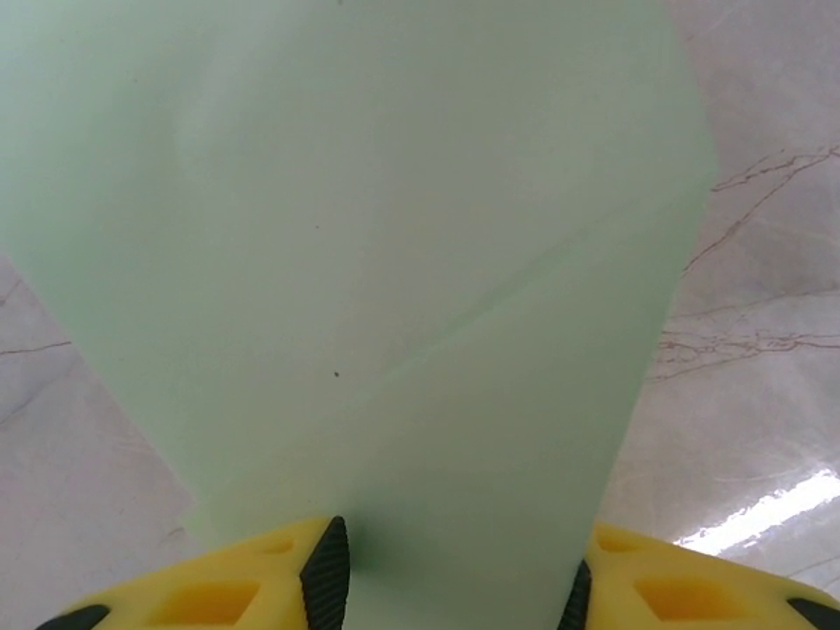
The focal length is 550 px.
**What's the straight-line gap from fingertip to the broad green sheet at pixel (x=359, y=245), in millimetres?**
Distance is 59 mm.

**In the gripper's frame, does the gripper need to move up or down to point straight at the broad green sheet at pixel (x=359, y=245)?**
Shift up.

